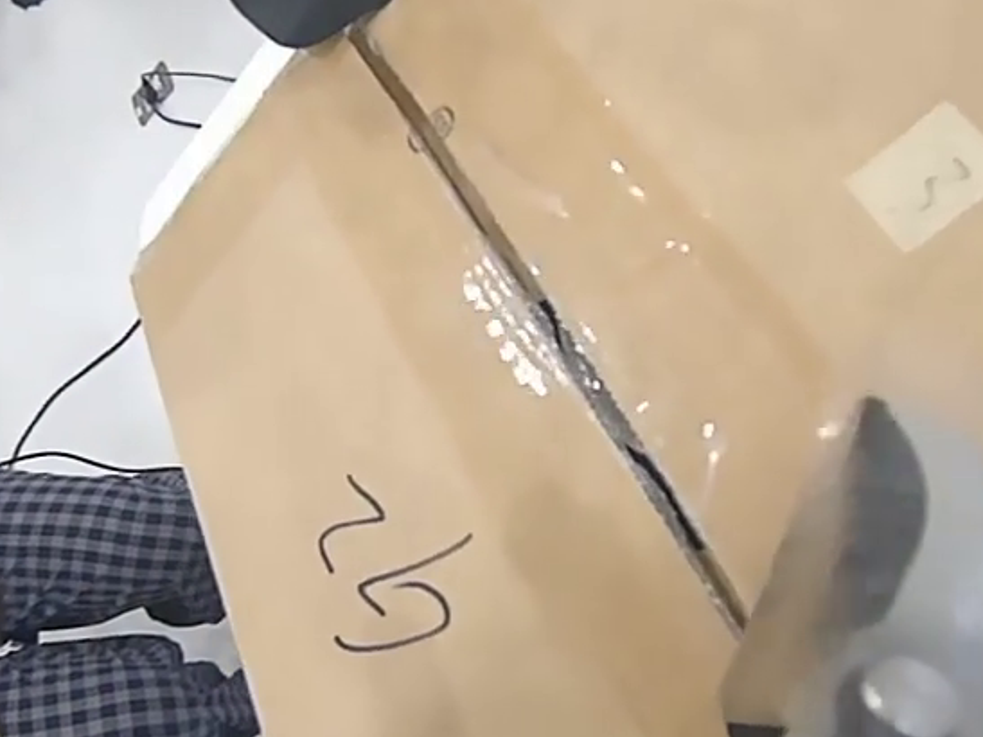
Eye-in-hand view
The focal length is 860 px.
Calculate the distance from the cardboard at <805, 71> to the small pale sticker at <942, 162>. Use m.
0.032 metres

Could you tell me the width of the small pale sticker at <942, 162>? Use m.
0.021 metres

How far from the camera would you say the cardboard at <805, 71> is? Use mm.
152 millimetres

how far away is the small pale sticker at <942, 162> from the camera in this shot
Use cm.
13.4 centimetres

